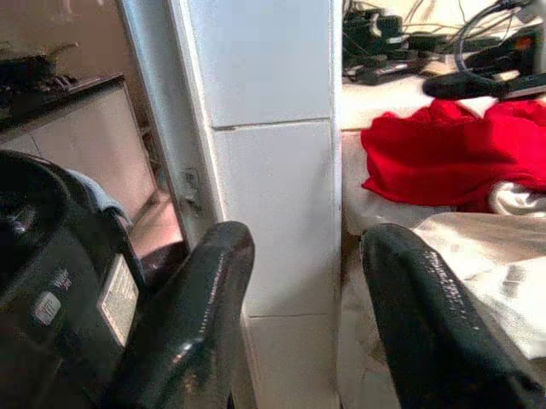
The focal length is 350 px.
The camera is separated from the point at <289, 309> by 471 millimetres.
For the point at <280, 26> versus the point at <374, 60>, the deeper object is the point at <374, 60>.
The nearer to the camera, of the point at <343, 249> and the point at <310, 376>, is the point at <343, 249>.
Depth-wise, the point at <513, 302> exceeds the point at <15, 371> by 58 millimetres.
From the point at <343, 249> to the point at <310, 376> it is 251 millimetres.
